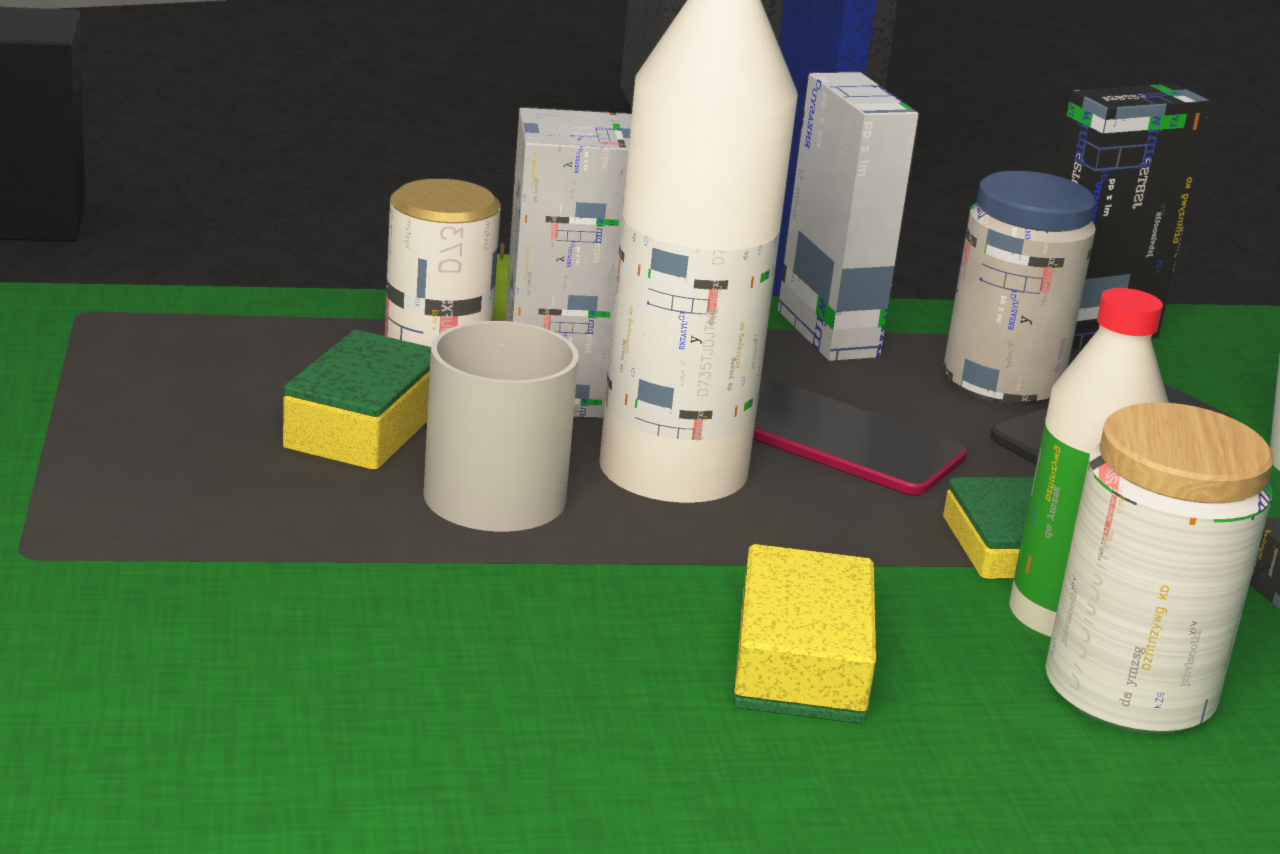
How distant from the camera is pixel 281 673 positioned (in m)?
0.990

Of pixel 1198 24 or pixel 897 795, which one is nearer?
pixel 897 795

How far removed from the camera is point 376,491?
1.159 metres

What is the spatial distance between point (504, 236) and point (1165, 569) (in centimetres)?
257.7

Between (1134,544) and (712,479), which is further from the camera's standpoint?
(712,479)

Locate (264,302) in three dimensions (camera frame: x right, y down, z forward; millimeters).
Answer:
(-250, -83, 1378)

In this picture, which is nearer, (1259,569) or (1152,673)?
(1152,673)

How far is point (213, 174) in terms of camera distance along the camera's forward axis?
3605mm

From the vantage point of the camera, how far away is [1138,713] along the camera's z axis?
1.000 meters

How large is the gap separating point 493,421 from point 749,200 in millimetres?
180

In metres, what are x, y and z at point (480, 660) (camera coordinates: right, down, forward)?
(-0.078, 0.115, 1.016)

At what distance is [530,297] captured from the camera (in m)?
1.226

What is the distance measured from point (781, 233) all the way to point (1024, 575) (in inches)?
66.28

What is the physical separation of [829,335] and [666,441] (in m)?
0.245

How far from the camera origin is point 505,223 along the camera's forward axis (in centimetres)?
352.3

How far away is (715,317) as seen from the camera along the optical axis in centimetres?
113.1

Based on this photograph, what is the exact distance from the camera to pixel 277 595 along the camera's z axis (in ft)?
3.452

